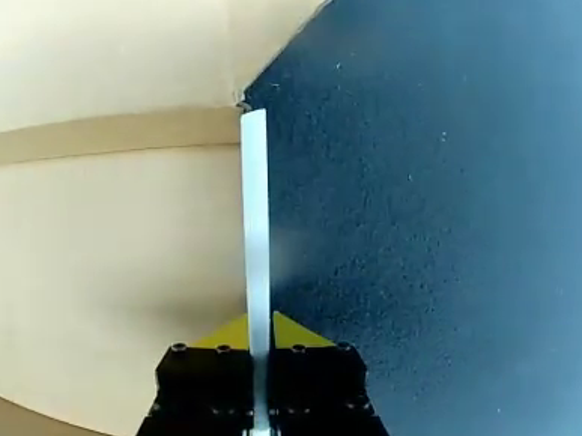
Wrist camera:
Between the spot at pixel (260, 295) and the spot at pixel (304, 287), which is nearer the lens?
The spot at pixel (260, 295), by the look of it.
Quick one: depth of the spot at pixel (327, 205)? (Unit: inches)
It's 4.3 inches away.
Estimate the real-world distance between the spot at pixel (304, 287) and the spot at pixel (200, 50). (Unit: inches)
Around 3.7 inches, point to point.
In this picture, how far from the camera is the spot at pixel (375, 232)? (Unit: inches)
Close to 4.3 inches.
The spot at pixel (510, 308) — depth? (Unit: inches)
Looks like 4.5 inches.
Measure the straight-line distance from the spot at pixel (260, 295) to the spot at pixel (510, 308). (Unit: inches)
4.6 inches or so.
Q: distance between the spot at pixel (35, 278) and the spot at pixel (375, 232)? (Unit: inches)
They're about 5.6 inches apart.
Depth of the spot at pixel (35, 278) from the viewer? (Unit: inches)
Around 4.1 inches.
